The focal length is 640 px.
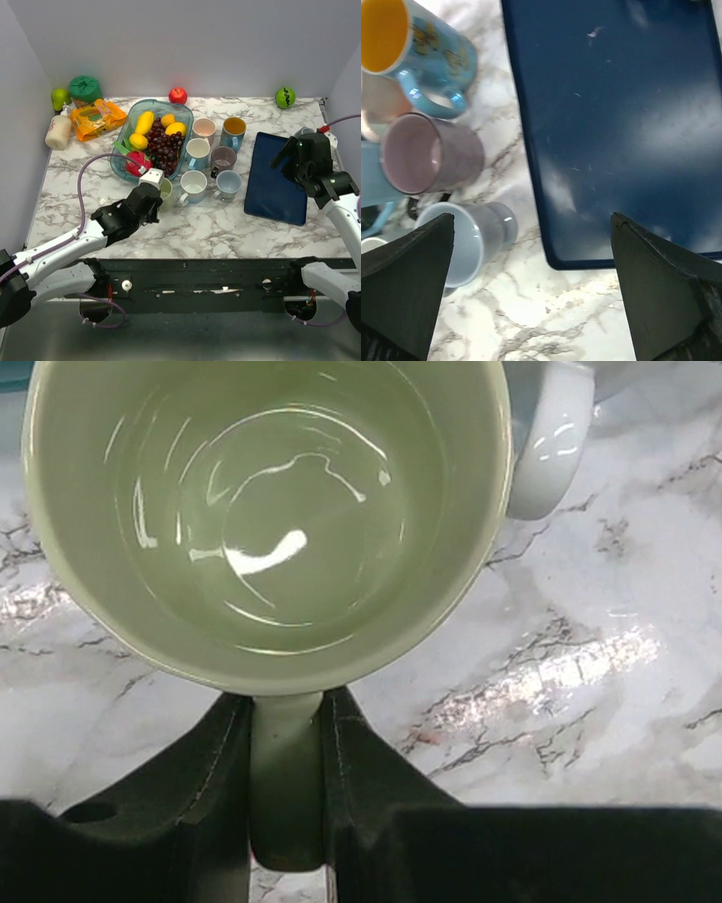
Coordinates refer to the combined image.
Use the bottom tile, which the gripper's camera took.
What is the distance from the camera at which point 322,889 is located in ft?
0.80

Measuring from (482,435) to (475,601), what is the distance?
5.11 inches

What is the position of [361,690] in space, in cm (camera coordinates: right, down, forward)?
(0.0, 2.2, 24.3)

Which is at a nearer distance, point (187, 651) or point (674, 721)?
point (187, 651)

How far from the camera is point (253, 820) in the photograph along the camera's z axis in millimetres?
130

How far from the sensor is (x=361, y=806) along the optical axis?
78 millimetres

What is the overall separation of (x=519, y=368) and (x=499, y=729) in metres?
0.13

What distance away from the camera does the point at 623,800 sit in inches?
10.23

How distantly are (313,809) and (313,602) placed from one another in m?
0.06

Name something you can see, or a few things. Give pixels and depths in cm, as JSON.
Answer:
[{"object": "marble tabletop", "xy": [641, 657], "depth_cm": 25.8}, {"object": "green mug", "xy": [265, 459], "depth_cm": 15.9}]

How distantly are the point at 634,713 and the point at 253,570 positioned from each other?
173 mm

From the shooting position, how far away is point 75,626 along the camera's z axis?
0.741 ft

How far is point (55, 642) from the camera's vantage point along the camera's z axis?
225 millimetres

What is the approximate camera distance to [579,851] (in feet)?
0.11

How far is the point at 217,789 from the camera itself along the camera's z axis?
0.09m

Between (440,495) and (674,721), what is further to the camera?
(674,721)

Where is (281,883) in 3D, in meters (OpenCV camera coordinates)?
(-0.030, 0.095, 0.242)

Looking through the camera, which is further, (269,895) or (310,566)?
(269,895)
